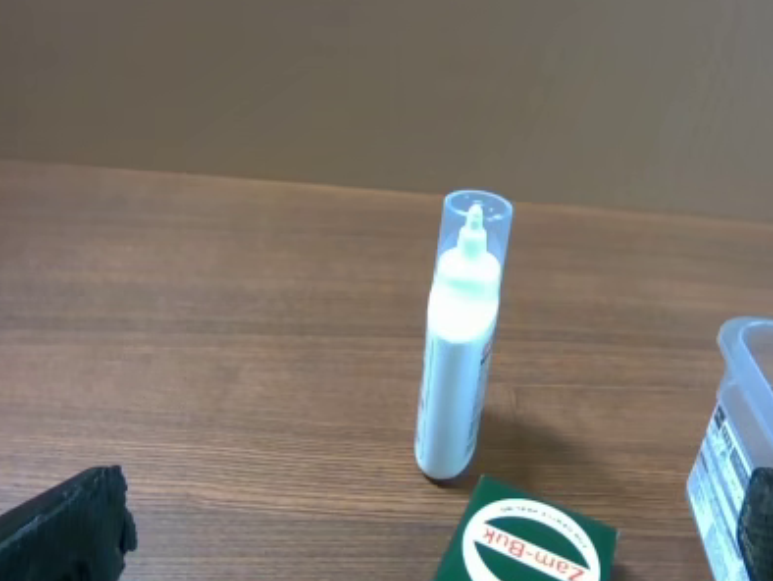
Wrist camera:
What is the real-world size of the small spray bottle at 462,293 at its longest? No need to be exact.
14 cm

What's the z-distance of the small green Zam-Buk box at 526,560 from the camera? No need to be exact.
26 cm

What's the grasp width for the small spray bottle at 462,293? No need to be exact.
3 cm

